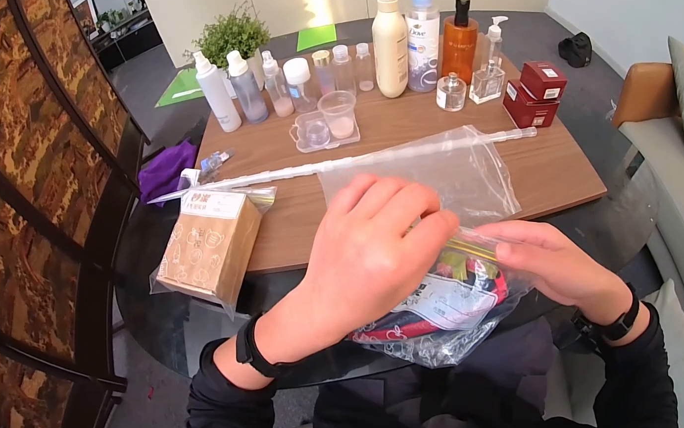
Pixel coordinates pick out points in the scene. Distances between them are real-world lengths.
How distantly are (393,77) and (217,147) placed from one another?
37.3cm

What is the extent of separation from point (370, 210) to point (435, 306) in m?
0.116

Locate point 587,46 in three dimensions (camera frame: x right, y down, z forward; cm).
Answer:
(165.6, -108.9, 131.3)

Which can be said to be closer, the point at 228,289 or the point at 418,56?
the point at 228,289

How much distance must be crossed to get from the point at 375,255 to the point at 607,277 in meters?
0.212

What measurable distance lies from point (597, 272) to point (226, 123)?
25.09 inches

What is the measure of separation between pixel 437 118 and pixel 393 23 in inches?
7.56

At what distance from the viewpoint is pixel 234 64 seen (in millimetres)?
479

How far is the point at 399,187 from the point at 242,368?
0.224 metres

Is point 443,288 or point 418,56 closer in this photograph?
point 443,288

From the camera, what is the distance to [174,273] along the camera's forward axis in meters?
0.371

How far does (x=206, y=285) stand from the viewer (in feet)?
1.169

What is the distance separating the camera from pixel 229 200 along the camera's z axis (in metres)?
0.423

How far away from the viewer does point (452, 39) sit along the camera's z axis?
47.9 cm

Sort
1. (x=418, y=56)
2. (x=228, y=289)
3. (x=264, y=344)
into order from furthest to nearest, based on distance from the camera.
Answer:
1. (x=418, y=56)
2. (x=228, y=289)
3. (x=264, y=344)

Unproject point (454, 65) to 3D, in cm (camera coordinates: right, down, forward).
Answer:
(22.2, -29.4, 52.6)

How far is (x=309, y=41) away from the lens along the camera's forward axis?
6.687 ft

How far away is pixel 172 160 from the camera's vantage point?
1.808 feet

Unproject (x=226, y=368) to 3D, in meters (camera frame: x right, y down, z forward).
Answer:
(-0.112, 0.150, 0.251)

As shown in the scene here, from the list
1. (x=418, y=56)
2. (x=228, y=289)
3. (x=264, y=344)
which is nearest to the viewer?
(x=264, y=344)

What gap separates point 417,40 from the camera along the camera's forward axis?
1.518 ft

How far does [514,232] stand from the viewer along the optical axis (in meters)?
0.219
